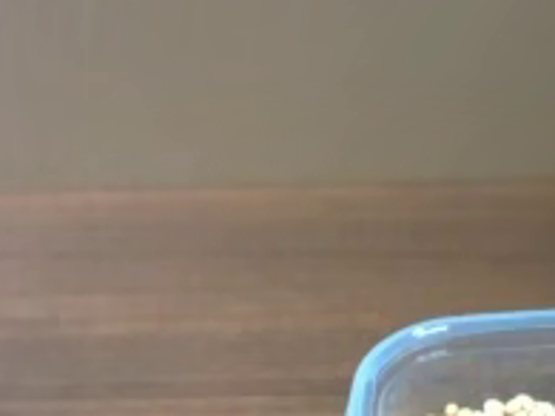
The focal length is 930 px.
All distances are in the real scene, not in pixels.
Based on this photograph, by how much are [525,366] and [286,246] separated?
9.67 inches

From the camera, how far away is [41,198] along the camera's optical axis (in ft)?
2.166

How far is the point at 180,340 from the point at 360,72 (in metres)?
0.221

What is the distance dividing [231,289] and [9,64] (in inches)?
8.86

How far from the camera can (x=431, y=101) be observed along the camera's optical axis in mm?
609

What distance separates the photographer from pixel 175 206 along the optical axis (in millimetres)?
628

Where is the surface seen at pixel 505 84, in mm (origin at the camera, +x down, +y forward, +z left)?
(-82, 597, -151)

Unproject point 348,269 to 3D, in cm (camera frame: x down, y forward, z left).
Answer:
(3.5, 53.0, -4.2)

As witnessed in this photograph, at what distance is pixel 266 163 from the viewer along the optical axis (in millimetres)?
644

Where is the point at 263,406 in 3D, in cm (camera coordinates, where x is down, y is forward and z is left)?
(8.9, 42.7, 0.4)

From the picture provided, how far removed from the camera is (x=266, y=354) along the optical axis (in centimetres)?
46.5

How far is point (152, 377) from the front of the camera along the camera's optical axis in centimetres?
45.9

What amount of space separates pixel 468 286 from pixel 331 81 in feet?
0.599

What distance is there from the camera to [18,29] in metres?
0.627

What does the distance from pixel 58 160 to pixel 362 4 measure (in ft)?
0.751

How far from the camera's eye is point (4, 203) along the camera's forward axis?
656 millimetres

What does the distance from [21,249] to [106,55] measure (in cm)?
13.2

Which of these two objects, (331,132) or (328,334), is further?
(331,132)

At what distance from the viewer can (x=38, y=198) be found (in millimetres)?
661
